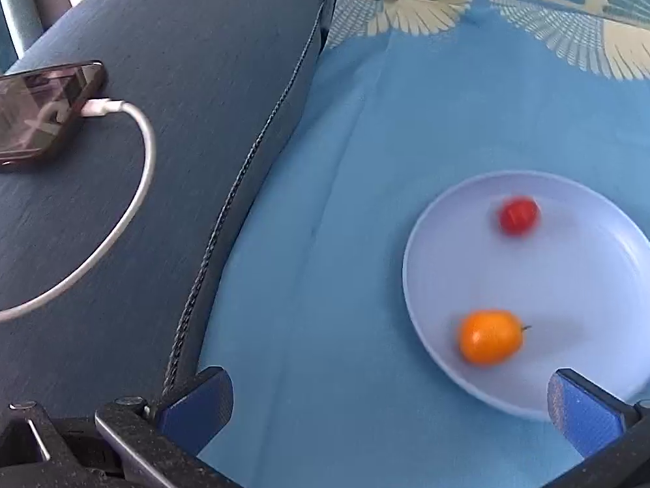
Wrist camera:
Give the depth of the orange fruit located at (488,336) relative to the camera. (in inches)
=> Maybe 11.5 in.
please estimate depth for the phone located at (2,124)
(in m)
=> I'd estimate 0.198 m.
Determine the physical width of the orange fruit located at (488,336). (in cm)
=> Maybe 4.1 cm.
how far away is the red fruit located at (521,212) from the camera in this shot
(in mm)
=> About 352 mm from the camera.
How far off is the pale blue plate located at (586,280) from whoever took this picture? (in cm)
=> Depth: 34.1 cm.
